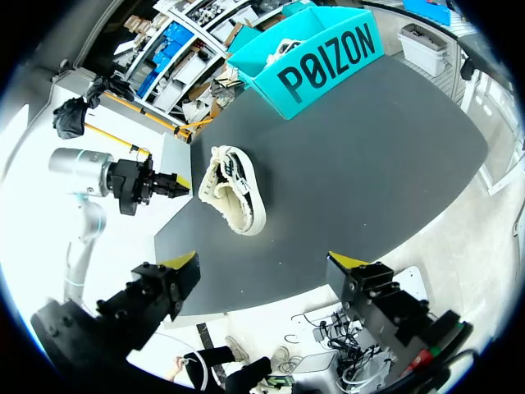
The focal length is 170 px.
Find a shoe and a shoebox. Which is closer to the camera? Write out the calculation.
Shoe: at (230, 188), depth ≈ 37.9 cm
Shoebox: at (321, 69), depth ≈ 30.7 cm
Compare the depths: 30.7 < 37.9
Closer to the camera: shoebox
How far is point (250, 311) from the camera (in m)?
1.147
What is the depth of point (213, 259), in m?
0.435
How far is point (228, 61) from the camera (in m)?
0.449
